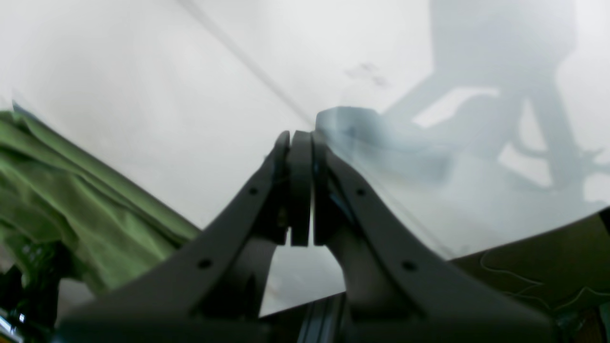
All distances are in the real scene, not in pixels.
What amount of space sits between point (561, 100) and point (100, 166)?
290 mm

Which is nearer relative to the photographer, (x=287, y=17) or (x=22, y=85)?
(x=287, y=17)

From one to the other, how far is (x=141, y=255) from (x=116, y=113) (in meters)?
0.147

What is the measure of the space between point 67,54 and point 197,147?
0.311 ft

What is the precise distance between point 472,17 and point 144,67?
16.2cm

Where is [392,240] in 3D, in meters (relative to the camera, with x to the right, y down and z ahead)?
(0.021, 0.017, 0.064)

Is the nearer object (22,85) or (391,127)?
(391,127)

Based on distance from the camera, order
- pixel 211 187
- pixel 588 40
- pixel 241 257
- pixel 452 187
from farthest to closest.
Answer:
pixel 211 187 > pixel 452 187 > pixel 588 40 > pixel 241 257

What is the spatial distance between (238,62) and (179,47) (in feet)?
0.110

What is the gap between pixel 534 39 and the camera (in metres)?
0.094

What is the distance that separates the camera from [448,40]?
10.2cm

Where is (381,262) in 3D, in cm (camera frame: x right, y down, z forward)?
(1.7, 2.0, 5.8)

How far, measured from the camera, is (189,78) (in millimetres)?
143

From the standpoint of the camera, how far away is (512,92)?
10.5 cm

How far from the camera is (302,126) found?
0.140m

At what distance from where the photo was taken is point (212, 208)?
0.199 meters

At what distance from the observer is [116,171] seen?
0.209 m

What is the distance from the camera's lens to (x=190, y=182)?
0.625 ft

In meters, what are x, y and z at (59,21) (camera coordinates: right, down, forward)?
(-0.140, -0.086, 0.146)

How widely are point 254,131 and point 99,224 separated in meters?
0.208

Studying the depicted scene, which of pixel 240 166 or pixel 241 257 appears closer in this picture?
pixel 241 257

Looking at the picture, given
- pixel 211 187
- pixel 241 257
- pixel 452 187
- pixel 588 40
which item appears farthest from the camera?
pixel 211 187

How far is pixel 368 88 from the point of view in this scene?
0.120 meters
